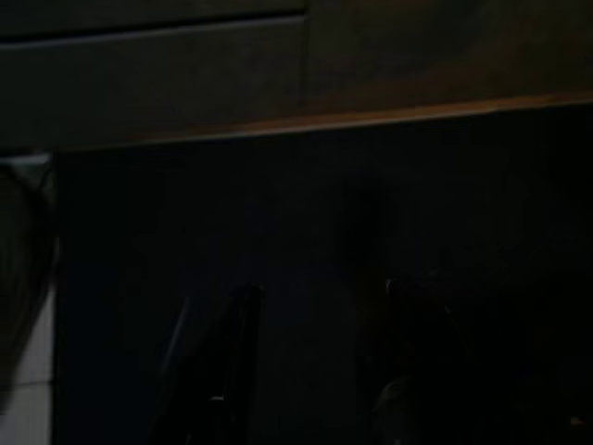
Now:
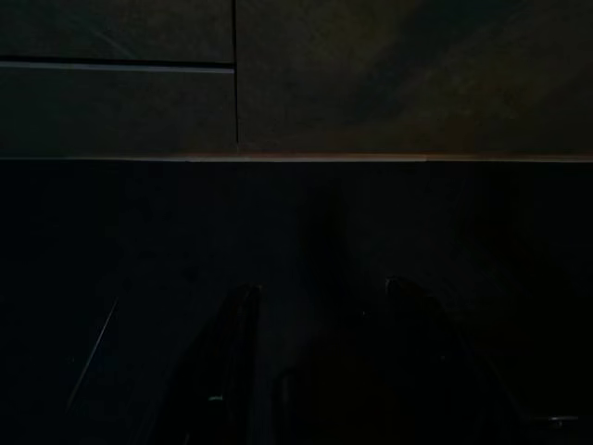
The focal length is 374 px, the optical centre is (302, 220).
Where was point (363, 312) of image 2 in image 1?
[438, 270]
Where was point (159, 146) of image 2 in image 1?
[228, 118]
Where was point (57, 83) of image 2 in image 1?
[143, 54]
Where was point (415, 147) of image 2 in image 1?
[481, 93]
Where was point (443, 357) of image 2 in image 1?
on the gripper
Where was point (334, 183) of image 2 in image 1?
[396, 143]
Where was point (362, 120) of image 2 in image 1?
[428, 65]
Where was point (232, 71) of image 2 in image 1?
[302, 19]
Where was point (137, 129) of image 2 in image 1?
[209, 100]
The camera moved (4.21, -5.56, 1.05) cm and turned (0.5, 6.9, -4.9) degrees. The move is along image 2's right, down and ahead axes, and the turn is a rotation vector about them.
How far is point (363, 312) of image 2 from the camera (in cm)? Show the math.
Match in image 1: (438, 270)
Lens distortion: small
Corrected for the turn = (438, 270) rotated by (-0.5, -6.9, 4.9) degrees = (384, 281)
Parallax in y = 281 − 312 = -31 px
Pixels from centre = 281 − 220 = 61 px
Depth = (focal length × move down − pixels from centre × move ahead) / parallax = (374 × (-5.56) − 61 × 1.05) / (-31) = (-2079.44 − 64.05) / (-31) = -2143.49 / (-31) = 69.1 cm
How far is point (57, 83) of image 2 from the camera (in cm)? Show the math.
Match in image 1: (143, 54)
Lens distortion: small
Corrected for the turn = (143, 54) rotated by (-0.5, -6.9, 4.9) degrees = (103, 33)
Parallax in y = 33 − 83 = -50 px
Pixels from centre = 33 − 220 = -187 px
Depth = (focal length × move down − pixels from centre × move ahead) / parallax = (374 × (-5.56) − (-187) × 1.05) / (-50) = (-2079.44 − (-196.35)) / (-50) = -1883.09 / (-50) = 37.7 cm
